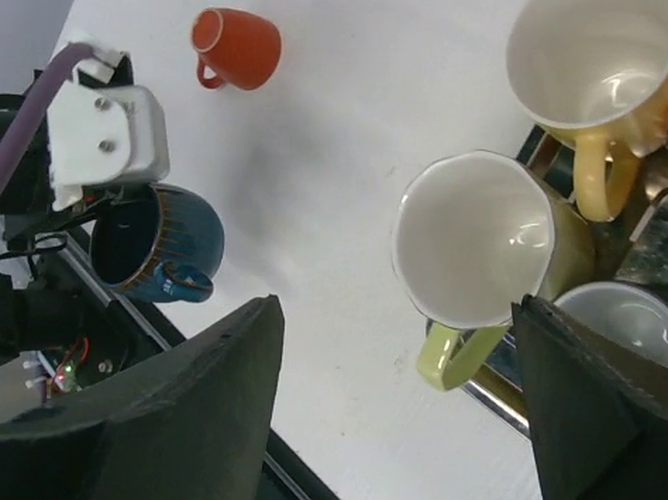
Is the tray seen at 657,247 found on the right side of the jaws from the camera's view?
(1) No (2) Yes
2
Please say whether the small orange mug seen at 237,45 lies to the right of the robot's hand.
(1) No (2) Yes
1
How far should the hand move laterally to line up with the blue mug seen at 155,251?
(1) 157 millimetres to the left (2) 157 millimetres to the right
1
